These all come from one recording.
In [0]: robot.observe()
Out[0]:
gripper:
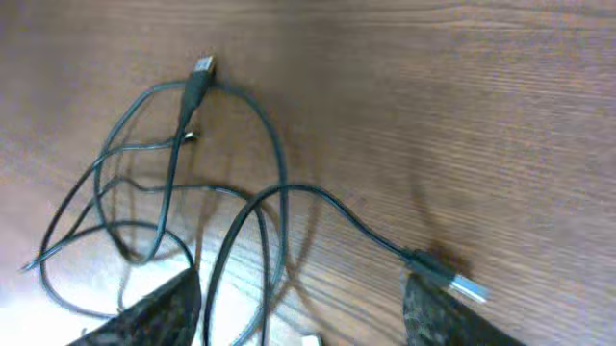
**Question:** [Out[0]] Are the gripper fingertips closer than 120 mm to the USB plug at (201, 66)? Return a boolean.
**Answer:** false

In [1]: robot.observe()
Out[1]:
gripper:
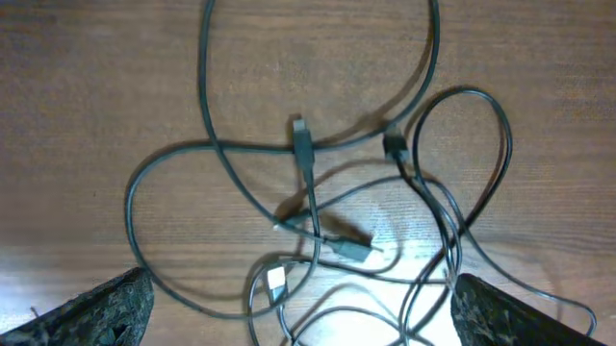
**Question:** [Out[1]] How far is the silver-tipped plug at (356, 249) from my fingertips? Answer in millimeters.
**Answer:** 129

